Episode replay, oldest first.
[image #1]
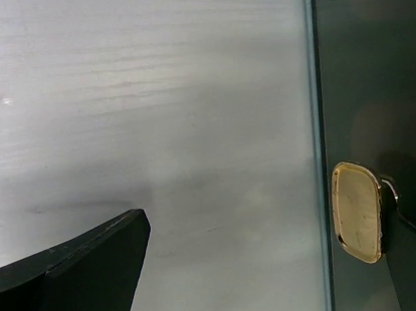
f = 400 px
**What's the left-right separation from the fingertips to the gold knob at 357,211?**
right 36 millimetres

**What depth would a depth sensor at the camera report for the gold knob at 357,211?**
151 millimetres

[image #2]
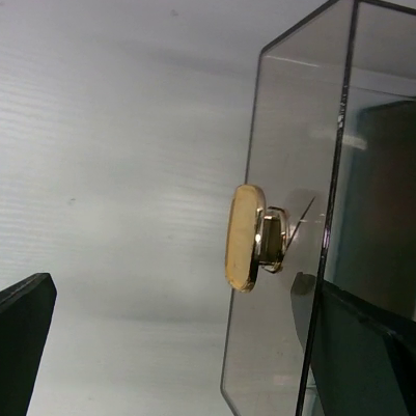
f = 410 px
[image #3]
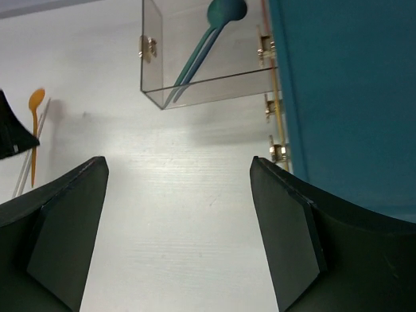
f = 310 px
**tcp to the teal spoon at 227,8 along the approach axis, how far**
307 millimetres

